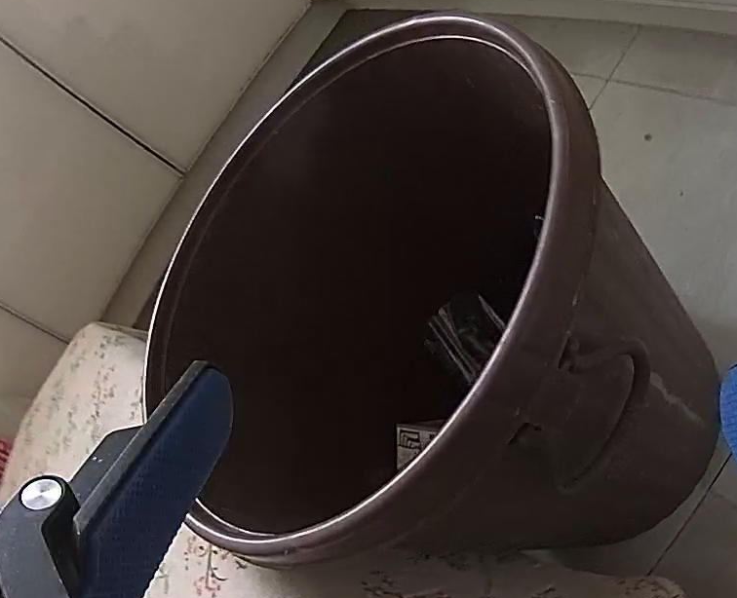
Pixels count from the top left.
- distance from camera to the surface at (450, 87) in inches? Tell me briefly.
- The depth is 11.5 inches.
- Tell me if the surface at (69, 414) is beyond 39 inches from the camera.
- No.
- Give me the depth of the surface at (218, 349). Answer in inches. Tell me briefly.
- Roughly 13.8 inches.
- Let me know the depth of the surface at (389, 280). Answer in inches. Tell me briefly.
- 16.1 inches, roughly.
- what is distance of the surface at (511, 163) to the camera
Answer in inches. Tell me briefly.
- Roughly 13.0 inches.
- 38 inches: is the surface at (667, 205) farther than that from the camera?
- No.
